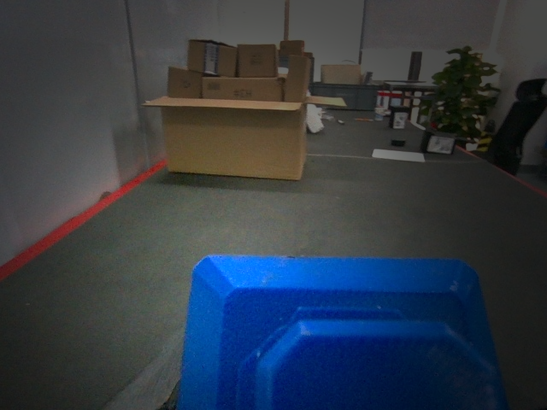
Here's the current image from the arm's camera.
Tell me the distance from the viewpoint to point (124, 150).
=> 42.8 inches
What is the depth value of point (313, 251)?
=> 28.8 inches
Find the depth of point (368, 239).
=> 31.1 inches
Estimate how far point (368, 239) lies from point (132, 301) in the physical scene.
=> 19.8 inches
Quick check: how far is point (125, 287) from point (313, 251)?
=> 14.4 inches
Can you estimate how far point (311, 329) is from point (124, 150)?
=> 46.0 inches
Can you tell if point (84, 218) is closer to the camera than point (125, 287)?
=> Nope
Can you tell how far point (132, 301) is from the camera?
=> 22.3 inches
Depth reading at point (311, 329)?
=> 2.2 inches
